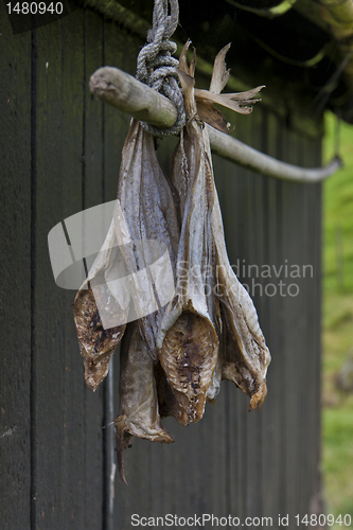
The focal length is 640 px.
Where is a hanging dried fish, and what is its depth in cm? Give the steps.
Pixel: (193, 278)
Edges: (187, 424), (193, 65)
Size in the image = sqrt((193 - 187)^2 + (424 - 65)^2) = 359 px
Physical size ≈ 57.1 cm
Distance from the camera = focal length * physical size / size in the image = 640 * 57.1 / 359 = 101.8 cm
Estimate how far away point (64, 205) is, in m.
1.408
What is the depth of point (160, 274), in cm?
104.9
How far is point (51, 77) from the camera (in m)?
1.354
